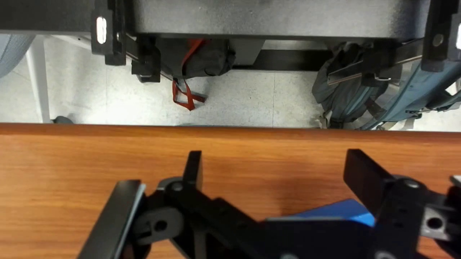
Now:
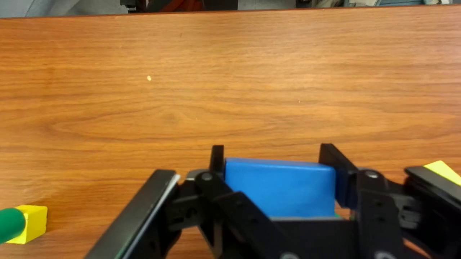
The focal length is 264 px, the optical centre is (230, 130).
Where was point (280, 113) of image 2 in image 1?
out of view
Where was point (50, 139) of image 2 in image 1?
out of view
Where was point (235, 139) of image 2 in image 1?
out of view
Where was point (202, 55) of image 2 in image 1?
[245, 200]
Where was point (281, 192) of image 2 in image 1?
out of view
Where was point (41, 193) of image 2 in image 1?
out of view
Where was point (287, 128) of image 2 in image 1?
out of view
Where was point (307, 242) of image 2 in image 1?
on the gripper
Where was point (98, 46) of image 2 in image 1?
[102, 179]
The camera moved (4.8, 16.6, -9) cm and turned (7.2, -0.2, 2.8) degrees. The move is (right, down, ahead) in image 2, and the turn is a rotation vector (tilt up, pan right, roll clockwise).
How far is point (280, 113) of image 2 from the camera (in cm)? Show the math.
In image 1: out of view, so can't triangulate
Estimated depth ≈ 29.0 cm
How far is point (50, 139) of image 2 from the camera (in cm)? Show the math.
In image 1: out of view, so can't triangulate
Estimated depth ≈ 29.2 cm
